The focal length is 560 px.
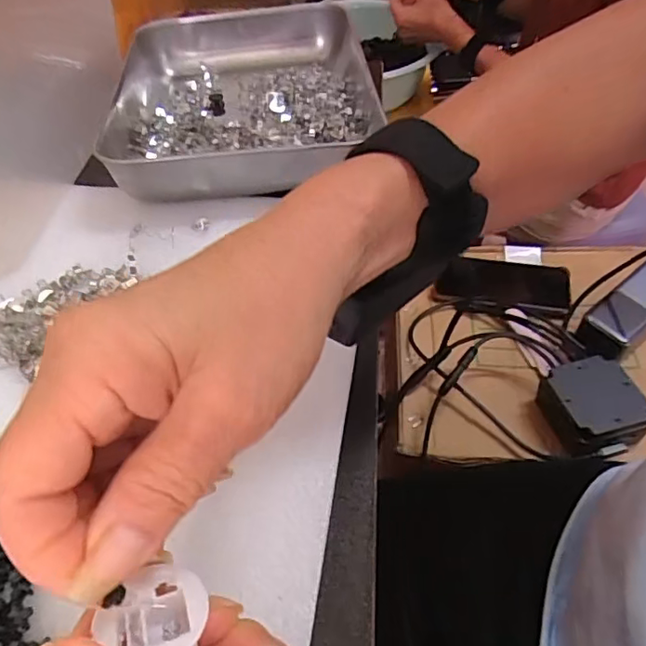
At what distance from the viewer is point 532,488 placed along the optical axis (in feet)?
1.752

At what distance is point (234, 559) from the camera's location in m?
0.239

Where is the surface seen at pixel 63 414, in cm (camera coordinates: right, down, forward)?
(-6.5, 2.3, 13.9)

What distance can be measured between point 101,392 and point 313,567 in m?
0.138

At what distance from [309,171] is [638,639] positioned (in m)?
0.317

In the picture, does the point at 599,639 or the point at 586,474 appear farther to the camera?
the point at 586,474

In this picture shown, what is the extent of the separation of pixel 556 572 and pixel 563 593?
21mm

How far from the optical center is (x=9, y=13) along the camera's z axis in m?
0.482

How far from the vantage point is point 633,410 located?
531 mm

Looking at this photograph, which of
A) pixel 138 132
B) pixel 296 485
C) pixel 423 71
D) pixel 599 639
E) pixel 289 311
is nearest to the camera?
pixel 289 311

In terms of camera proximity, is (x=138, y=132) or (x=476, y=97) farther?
(x=138, y=132)

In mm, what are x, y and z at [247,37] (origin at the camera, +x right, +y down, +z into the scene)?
(-73, -275, 528)

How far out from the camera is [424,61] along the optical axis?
0.865 m

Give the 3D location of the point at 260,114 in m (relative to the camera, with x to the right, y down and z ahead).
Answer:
(-0.055, -0.182, 0.481)

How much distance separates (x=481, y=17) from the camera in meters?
0.993

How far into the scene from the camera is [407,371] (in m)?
0.612

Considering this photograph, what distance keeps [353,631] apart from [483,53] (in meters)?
0.775

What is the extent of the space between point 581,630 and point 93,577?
0.287m

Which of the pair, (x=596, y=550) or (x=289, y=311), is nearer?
(x=289, y=311)

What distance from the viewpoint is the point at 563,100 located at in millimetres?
231

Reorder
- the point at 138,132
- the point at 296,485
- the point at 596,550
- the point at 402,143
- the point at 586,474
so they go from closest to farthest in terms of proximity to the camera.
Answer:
the point at 402,143 → the point at 296,485 → the point at 596,550 → the point at 138,132 → the point at 586,474

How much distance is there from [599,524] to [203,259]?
1.026 ft

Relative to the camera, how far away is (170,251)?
1.190 ft
